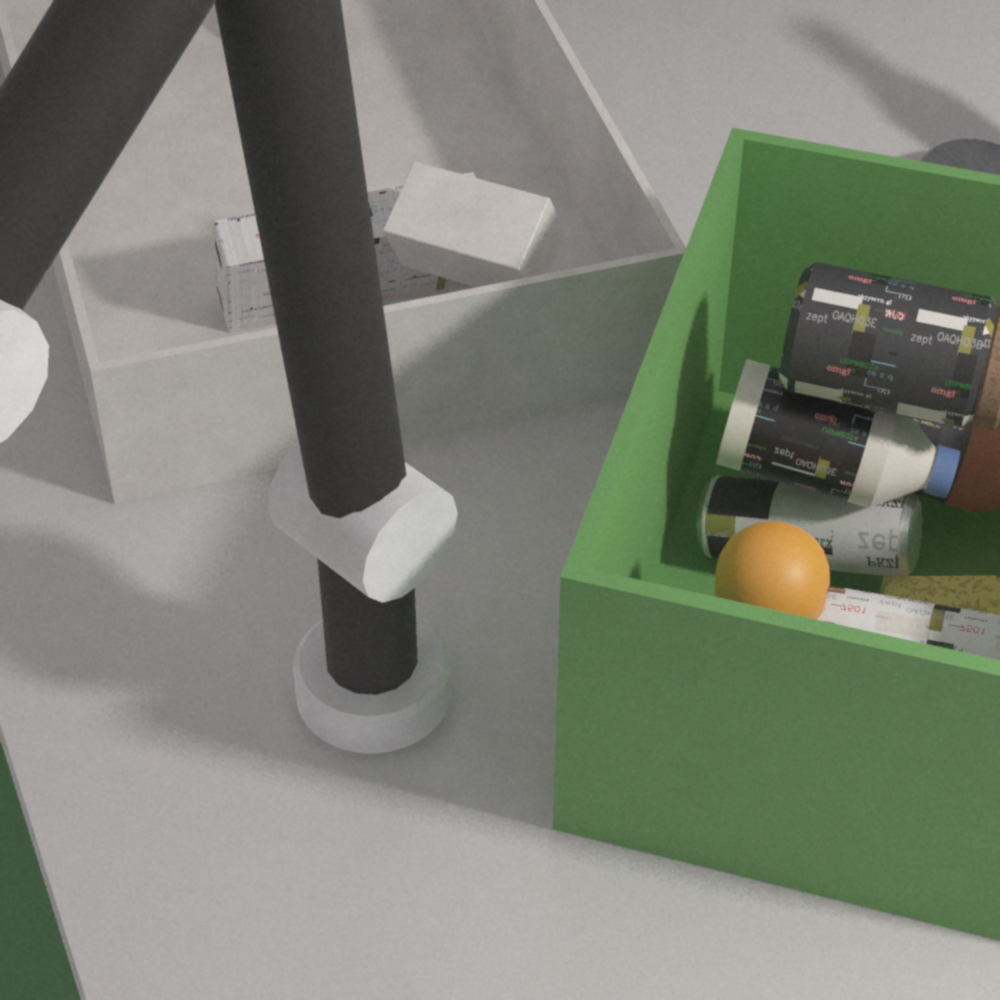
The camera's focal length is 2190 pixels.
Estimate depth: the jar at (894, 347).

Roughly 1.24 m.

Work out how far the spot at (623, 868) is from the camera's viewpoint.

I'd say 1.26 m.

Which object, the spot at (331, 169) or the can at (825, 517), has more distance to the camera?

The can at (825, 517) is further away.

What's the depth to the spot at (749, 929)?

I'd say 1.23 m.

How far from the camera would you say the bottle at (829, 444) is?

Roughly 1.30 m.

